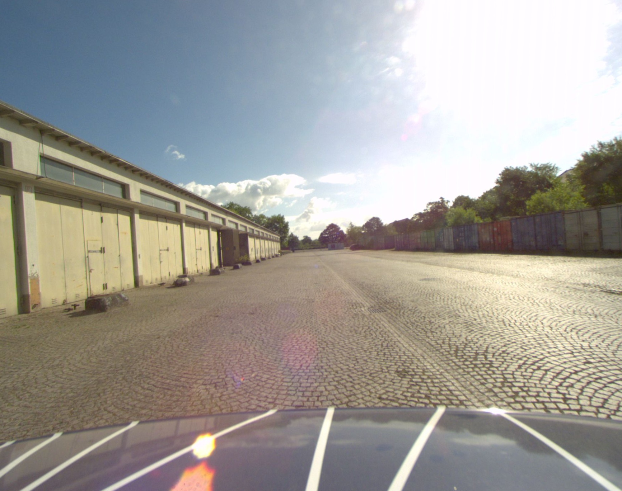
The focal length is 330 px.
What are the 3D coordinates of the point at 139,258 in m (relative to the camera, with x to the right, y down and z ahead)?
(-8.04, 0.59, 16.12)

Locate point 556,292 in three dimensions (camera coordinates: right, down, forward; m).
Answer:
(7.11, 1.36, 8.95)

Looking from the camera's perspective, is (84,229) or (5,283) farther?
(84,229)

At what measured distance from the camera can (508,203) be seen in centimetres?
5660

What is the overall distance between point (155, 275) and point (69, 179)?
22.7 feet

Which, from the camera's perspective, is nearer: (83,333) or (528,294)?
(83,333)

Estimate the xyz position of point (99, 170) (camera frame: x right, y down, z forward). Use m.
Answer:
(-8.19, -2.93, 13.40)

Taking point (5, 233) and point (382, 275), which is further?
point (382, 275)

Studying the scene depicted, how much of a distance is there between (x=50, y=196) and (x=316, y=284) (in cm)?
989

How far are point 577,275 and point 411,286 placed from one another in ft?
19.8

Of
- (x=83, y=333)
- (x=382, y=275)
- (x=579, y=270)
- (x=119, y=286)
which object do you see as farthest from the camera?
(x=382, y=275)

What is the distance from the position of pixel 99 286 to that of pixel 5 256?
401cm

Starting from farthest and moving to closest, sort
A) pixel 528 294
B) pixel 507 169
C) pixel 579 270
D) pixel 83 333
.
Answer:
pixel 507 169 → pixel 579 270 → pixel 528 294 → pixel 83 333

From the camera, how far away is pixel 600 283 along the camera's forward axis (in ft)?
32.0

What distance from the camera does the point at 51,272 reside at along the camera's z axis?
10.9m

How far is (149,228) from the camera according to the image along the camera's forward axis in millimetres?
17374

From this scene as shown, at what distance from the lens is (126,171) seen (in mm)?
14922

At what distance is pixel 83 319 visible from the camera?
916cm

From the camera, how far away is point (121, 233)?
14.8 metres

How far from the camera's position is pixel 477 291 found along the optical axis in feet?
32.3

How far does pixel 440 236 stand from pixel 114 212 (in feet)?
110

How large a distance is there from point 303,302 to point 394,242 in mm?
56178

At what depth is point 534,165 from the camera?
54.9 meters
